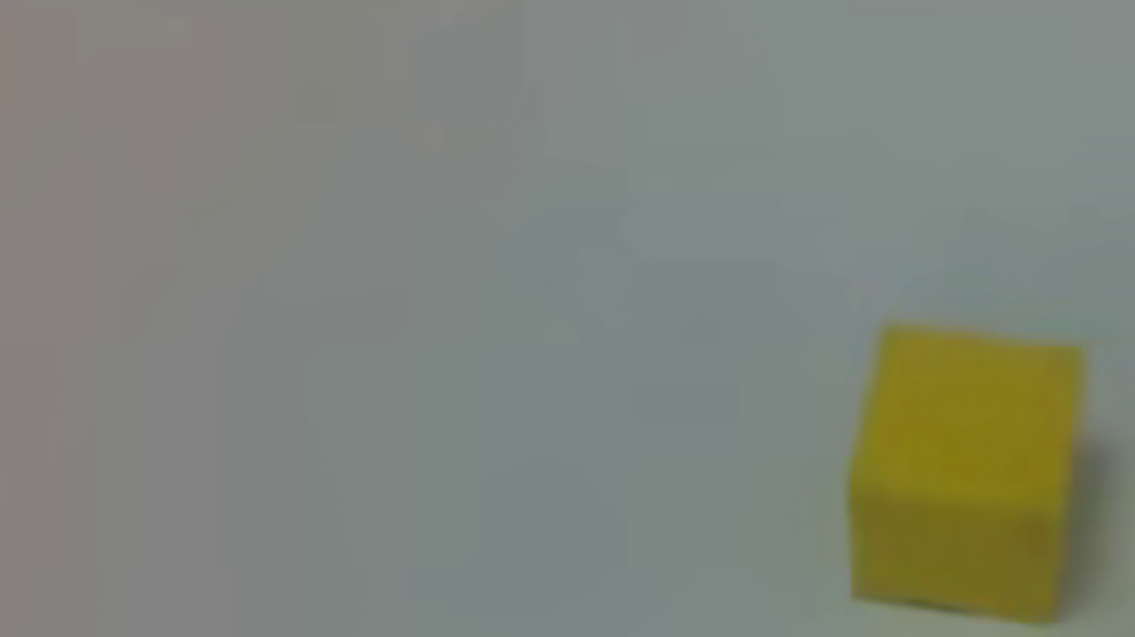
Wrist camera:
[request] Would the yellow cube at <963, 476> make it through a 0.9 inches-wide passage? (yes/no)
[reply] No
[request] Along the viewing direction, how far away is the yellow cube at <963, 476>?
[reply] Roughly 15.3 inches.
